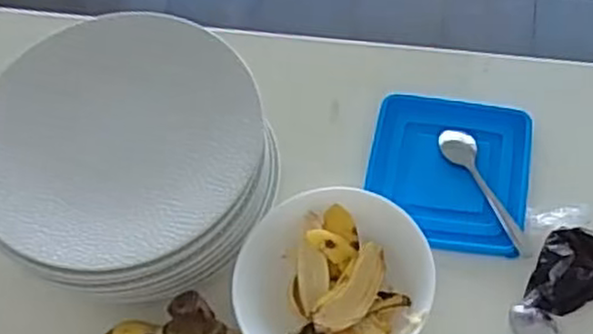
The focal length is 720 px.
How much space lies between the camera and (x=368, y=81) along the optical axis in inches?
26.26

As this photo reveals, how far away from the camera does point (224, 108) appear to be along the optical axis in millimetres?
565

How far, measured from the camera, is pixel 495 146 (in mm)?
611

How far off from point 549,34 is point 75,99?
120.0 centimetres

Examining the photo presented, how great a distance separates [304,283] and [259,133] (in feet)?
0.39

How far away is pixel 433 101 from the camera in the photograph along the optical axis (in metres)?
0.64

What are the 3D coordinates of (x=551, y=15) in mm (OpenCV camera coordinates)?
(565, -340, 1519)

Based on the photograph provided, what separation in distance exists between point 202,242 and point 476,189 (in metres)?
0.22

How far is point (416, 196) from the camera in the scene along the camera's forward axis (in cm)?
59.7

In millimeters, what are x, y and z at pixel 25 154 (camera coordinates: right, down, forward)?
(-185, -9, 568)

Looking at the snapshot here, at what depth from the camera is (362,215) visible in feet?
1.86

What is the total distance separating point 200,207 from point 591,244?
30.0cm

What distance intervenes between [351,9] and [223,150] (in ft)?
3.77

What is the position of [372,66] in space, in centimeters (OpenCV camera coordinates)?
(7.2, -9.3, 66.8)

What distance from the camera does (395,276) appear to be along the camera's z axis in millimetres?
564

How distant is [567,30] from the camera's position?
1.52m

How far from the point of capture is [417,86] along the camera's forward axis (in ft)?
2.20

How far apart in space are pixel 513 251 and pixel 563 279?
0.160 feet
